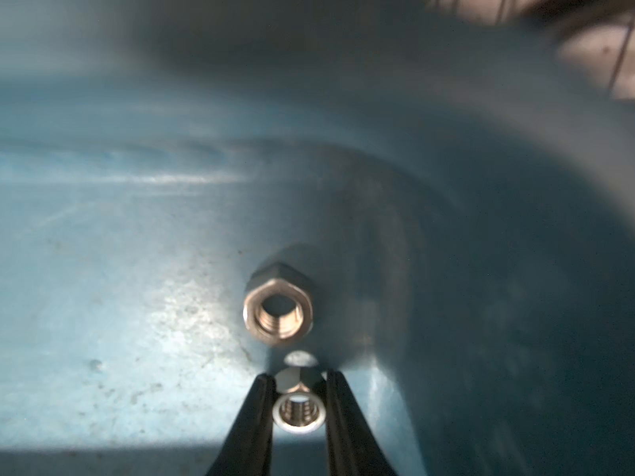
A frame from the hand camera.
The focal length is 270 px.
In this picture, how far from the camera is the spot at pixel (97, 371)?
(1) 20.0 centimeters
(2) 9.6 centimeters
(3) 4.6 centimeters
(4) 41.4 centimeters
(2) 9.6 centimeters

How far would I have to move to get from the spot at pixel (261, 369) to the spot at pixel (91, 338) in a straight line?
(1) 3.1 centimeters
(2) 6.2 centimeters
(2) 6.2 centimeters

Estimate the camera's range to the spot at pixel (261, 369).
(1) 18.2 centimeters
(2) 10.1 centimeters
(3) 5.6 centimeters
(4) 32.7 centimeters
(2) 10.1 centimeters

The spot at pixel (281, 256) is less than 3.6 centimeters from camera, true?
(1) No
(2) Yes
(1) No

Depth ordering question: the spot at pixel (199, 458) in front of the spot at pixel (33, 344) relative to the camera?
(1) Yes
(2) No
(2) No

